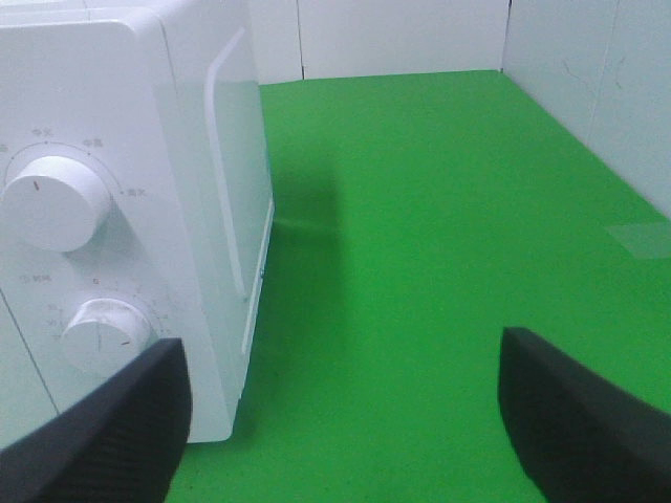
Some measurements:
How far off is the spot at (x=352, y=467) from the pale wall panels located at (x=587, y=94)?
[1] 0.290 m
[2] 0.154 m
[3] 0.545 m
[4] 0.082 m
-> [3] 0.545 m
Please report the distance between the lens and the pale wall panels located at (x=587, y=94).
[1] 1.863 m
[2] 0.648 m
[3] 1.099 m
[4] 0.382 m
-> [2] 0.648 m
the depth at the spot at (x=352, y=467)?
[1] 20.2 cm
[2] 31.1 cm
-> [2] 31.1 cm
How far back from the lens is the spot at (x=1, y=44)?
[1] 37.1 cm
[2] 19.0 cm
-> [2] 19.0 cm
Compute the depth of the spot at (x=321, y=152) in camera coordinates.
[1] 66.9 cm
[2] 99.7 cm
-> [1] 66.9 cm
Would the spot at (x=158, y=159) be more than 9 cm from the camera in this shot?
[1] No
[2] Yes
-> [2] Yes
